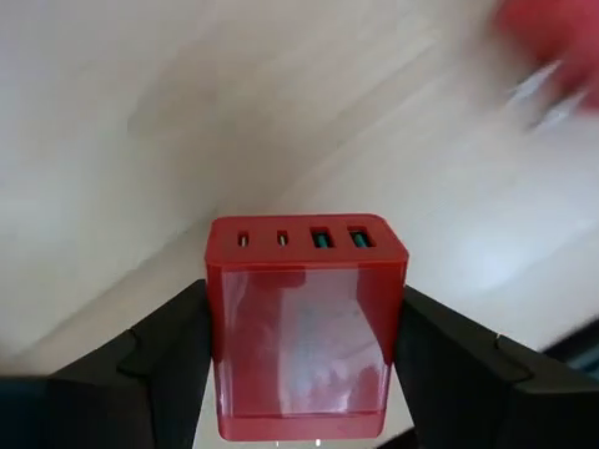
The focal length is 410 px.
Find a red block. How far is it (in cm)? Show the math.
Position in the image: (305, 297)
Edges: (214, 329), (396, 325)
Span in pixels = √((396 - 214)² + (329 - 325)²) = 182 px
Physical span ≈ 4.2 cm
Depth = focal length · physical span / span in pixels = 410 · 4.2 / 182 = 9.5 cm
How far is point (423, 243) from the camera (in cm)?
14.8
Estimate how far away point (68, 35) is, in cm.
10.8
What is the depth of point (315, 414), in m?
0.10
